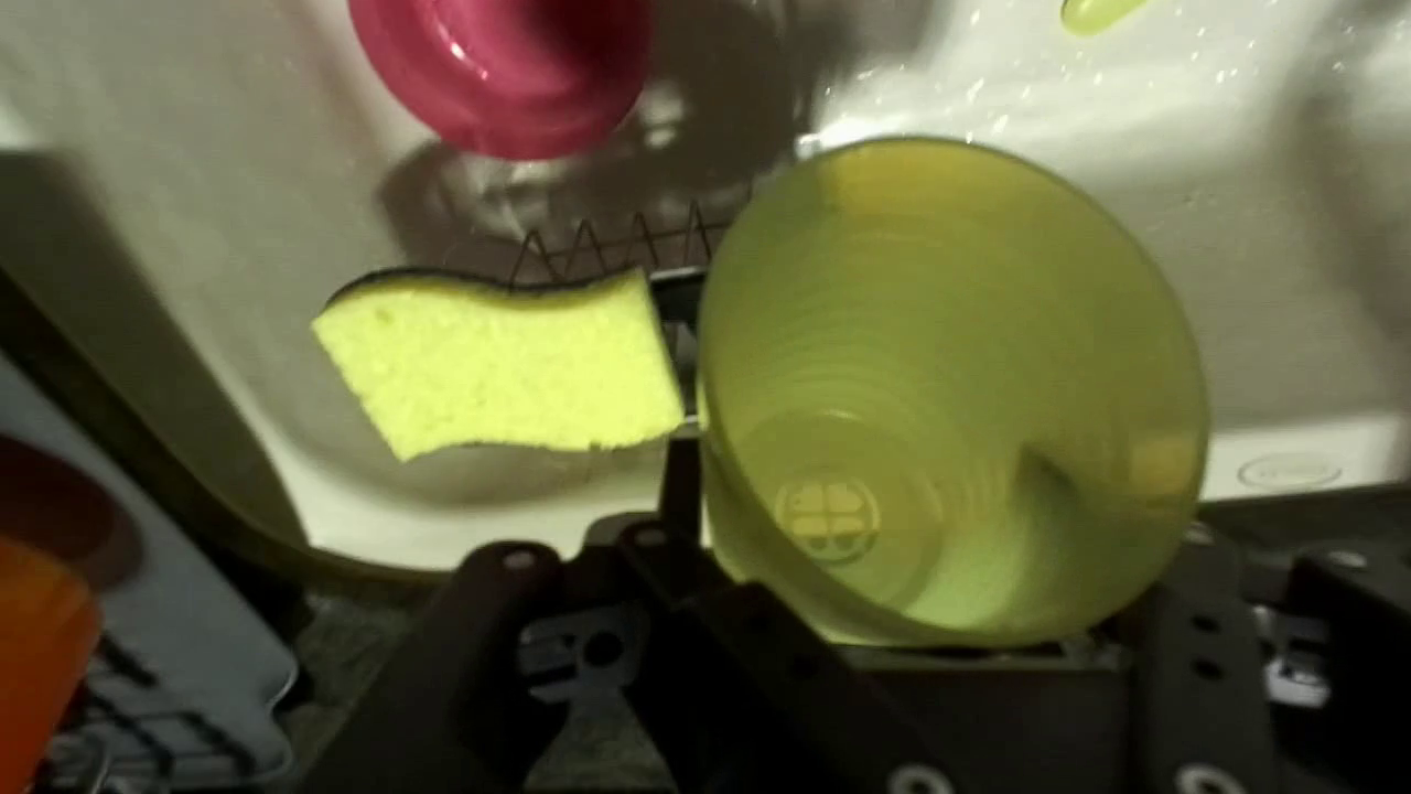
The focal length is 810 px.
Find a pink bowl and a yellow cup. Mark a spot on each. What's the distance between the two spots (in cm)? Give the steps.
Pink bowl: pixel (516, 73), depth ≈ 34.8 cm
Yellow cup: pixel (952, 387), depth ≈ 17.3 cm
Difference across the image ≈ 19.4 cm
Depth difference = 34.8 - 17.3 = 17.5 cm
Total distance = sqrt(difference across the image^2 + depth difference^2) = sqrt(19.4^2 + 17.5^2) = 26.1 cm
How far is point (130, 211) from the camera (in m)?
0.258
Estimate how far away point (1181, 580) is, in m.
0.107
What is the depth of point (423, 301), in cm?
27.6
